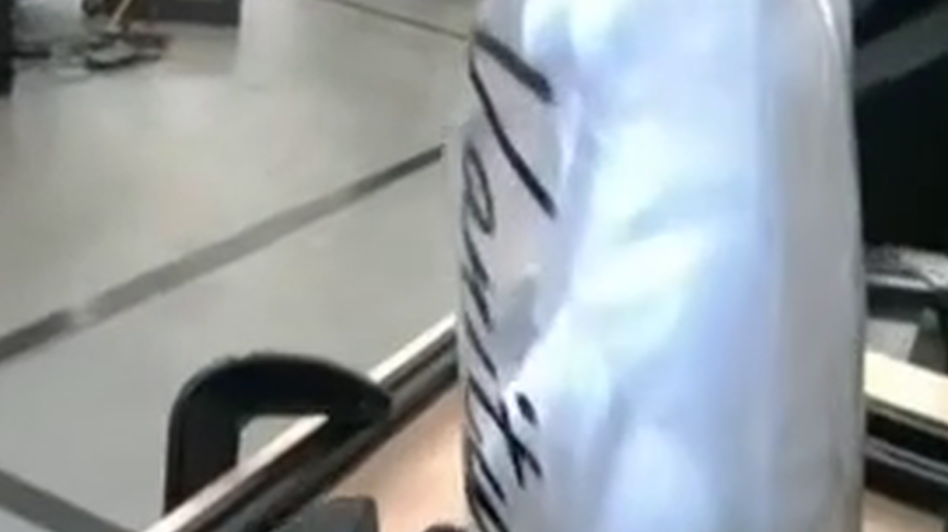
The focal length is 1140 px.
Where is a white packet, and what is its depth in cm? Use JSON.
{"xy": [648, 145], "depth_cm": 8.0}
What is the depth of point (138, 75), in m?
3.850
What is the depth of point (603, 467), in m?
0.084
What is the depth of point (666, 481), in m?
0.083
